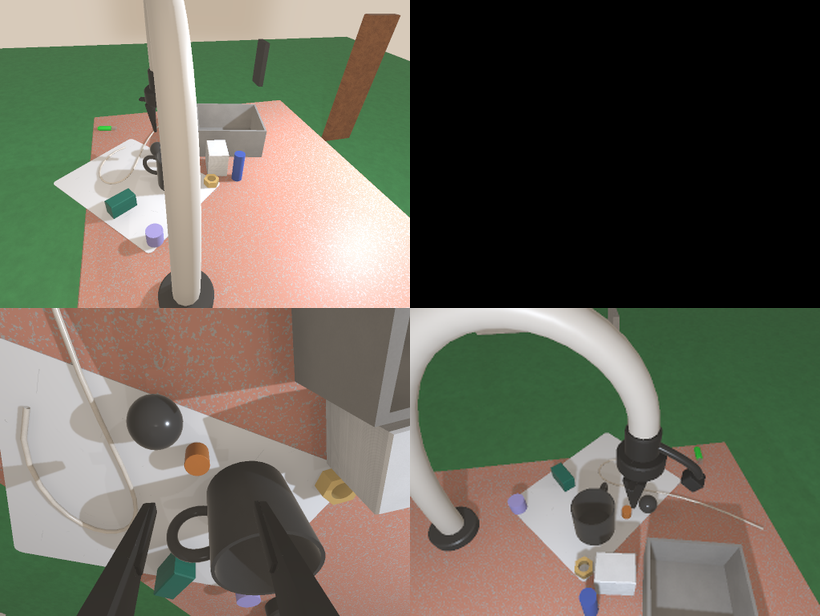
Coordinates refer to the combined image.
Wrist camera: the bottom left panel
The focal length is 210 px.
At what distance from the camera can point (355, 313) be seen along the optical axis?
82 millimetres

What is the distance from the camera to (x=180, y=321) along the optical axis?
0.136 meters

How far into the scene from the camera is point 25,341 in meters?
0.139

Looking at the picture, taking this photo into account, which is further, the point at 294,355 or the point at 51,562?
the point at 51,562

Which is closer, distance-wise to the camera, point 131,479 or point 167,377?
point 167,377

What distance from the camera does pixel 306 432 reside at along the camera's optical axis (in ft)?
0.601

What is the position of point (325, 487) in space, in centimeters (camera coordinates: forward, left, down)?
(19.8, -11.5, 2.5)

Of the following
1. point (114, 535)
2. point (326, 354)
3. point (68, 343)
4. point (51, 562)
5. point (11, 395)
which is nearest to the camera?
point (326, 354)

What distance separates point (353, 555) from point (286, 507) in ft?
0.738

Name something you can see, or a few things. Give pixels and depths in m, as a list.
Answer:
- mug [240,525]: 0.140 m
- block [370,459]: 0.132 m
- cylinder [197,459]: 0.167 m
- ball [154,421]: 0.132 m
- nut [329,483]: 0.194 m

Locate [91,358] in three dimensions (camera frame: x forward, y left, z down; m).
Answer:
(0.146, 0.080, -0.072)

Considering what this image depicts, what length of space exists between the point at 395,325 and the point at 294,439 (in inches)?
4.80

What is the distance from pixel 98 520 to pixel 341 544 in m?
0.305

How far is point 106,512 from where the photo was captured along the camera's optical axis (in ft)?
0.745

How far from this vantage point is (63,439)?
178 millimetres

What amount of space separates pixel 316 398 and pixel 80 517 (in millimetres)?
260

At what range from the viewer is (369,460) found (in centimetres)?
13.3

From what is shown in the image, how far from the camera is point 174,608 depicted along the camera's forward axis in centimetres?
230.6
